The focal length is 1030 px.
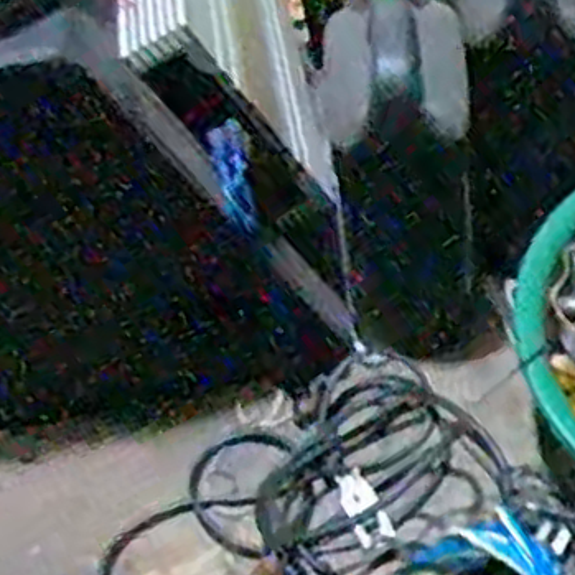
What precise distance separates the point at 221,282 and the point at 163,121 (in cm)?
21.5

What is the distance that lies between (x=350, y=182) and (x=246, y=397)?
0.22 meters

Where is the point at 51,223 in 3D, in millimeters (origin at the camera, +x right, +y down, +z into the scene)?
(-200, -55, 885)

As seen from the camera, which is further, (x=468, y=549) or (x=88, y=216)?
(x=88, y=216)

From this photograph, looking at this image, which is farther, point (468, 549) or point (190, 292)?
point (190, 292)

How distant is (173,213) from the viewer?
2.930 feet

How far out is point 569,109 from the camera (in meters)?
0.91

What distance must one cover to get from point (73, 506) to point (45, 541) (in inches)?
1.51

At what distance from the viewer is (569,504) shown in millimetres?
813

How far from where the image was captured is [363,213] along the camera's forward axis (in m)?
0.93

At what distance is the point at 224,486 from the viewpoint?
0.90m

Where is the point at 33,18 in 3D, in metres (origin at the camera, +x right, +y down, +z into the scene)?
(-0.167, -0.177, 0.673)

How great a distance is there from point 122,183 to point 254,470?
271mm

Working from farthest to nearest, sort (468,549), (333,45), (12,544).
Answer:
(12,544)
(333,45)
(468,549)

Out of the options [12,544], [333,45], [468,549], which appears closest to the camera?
[468,549]

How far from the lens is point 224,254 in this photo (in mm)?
946

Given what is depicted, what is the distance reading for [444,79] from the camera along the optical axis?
2.781 feet

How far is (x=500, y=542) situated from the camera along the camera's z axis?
0.78 metres

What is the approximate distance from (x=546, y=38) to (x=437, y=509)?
403 millimetres

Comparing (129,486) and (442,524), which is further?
(129,486)

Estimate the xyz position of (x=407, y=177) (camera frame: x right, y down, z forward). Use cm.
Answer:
(10.8, -9.9, 91.4)

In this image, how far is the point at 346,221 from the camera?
0.94 meters

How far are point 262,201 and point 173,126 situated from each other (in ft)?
0.41
